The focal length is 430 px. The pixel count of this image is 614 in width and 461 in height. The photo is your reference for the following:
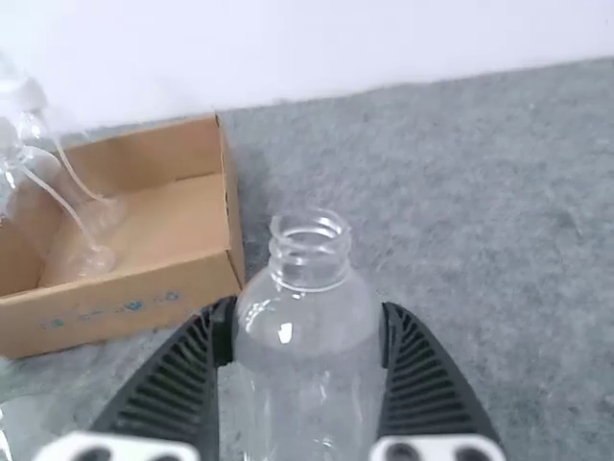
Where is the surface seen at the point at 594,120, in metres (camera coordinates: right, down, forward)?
(0.238, -0.095, 0.371)

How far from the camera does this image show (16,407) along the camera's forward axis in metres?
0.25

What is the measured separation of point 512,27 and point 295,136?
9.33 inches

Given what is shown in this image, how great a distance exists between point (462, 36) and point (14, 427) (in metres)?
0.47

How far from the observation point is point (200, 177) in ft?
1.25

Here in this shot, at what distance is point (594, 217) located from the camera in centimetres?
29.6

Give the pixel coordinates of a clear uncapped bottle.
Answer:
(305, 279)

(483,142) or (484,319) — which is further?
(483,142)

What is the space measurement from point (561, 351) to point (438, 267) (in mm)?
83

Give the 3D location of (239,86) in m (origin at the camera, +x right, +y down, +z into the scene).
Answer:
(-0.080, -0.151, 0.454)

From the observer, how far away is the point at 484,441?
75 millimetres

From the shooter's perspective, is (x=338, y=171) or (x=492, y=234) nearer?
(x=492, y=234)

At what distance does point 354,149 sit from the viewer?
0.39 m

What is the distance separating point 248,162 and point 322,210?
0.10 meters

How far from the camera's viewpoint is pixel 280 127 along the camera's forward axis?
0.43 meters

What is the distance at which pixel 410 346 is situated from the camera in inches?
4.27

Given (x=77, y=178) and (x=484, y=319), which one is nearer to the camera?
(x=484, y=319)

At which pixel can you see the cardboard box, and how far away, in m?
[126, 289], 0.244 m

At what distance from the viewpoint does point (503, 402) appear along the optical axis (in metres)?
0.22
